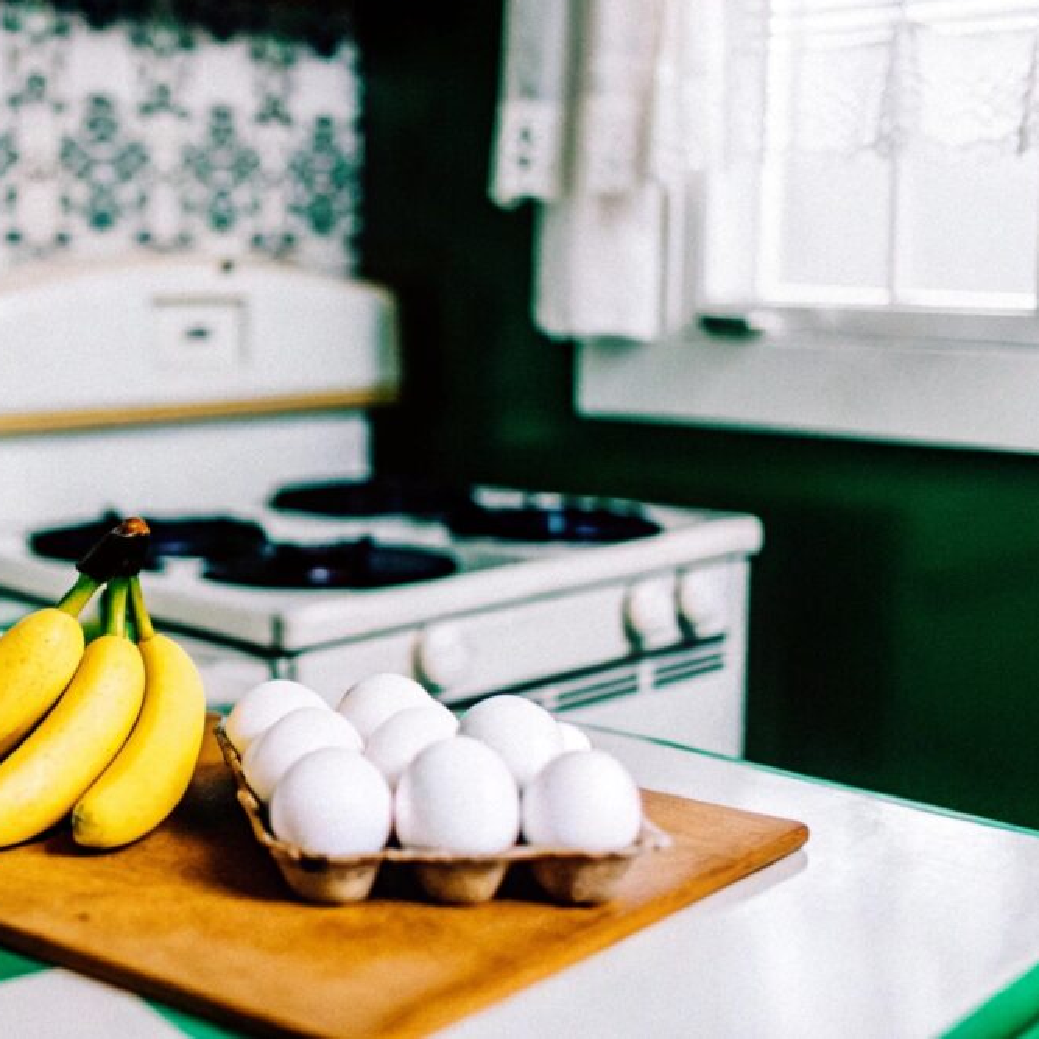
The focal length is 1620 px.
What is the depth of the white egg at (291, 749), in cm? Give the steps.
Edges: (245, 781), (349, 722)
Actual size: about 6.7 cm
Size in the image = sqrt((349 - 245)^2 + (781 - 722)^2) = 120 px
Distance from the camera = focal length * actual size / size in the image = 1620 * 6.7 / 120 = 90.5 cm
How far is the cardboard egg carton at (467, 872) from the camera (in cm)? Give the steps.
Edges: (216, 741), (667, 844)
Actual size: about 24.0 cm
Size in the image = sqrt((667 - 216)^2 + (844 - 741)^2) = 463 px
Distance from the camera = focal length * actual size / size in the image = 1620 * 24.0 / 463 = 84.0 cm
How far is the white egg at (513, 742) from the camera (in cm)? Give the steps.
Edges: (480, 701), (546, 765)
Actual size: about 5.1 cm
Size in the image = sqrt((546 - 480)^2 + (765 - 701)^2) = 92 px
Distance from the camera = focal length * actual size / size in the image = 1620 * 5.1 / 92 = 89.8 cm
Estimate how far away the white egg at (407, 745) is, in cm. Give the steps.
Edges: (376, 766), (445, 707)
Actual size: about 5.1 cm
Size in the image = sqrt((445 - 376)^2 + (766 - 707)^2) = 91 px
Distance from the camera = focal length * actual size / size in the image = 1620 * 5.1 / 91 = 90.8 cm
